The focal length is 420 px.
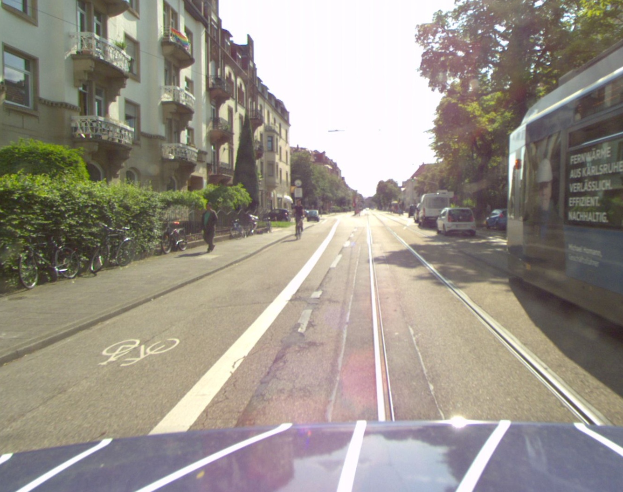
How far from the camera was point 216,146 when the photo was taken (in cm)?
3659

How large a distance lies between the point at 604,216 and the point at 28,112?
19.0 metres

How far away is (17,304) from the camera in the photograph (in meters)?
8.17

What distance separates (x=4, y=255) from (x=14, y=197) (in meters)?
1.16

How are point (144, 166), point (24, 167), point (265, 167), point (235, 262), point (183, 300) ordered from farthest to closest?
point (265, 167) > point (144, 166) > point (235, 262) > point (24, 167) > point (183, 300)

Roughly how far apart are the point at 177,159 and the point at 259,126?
20.9 metres

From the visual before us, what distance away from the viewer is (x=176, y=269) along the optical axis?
1186cm

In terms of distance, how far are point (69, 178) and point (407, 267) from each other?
349 inches

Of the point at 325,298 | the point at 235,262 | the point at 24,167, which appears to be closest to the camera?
the point at 325,298

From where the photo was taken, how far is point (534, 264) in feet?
20.0

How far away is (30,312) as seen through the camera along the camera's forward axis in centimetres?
767

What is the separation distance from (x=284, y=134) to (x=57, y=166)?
178 ft

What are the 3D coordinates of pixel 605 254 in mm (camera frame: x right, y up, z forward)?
(3144, -99, 4195)

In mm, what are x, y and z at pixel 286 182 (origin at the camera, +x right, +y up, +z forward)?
(-3419, 9750, 65114)

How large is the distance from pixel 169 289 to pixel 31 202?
3.04 meters

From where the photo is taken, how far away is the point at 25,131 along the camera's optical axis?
54.9 feet

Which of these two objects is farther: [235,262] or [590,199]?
[235,262]

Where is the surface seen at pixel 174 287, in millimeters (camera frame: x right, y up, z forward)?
(-2828, -845, 9570)

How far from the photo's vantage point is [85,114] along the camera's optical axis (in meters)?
21.8

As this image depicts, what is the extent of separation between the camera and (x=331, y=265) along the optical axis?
12068 millimetres

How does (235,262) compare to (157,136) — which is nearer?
(235,262)

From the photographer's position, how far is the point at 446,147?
41.3 m

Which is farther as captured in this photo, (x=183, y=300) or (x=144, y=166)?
(x=144, y=166)
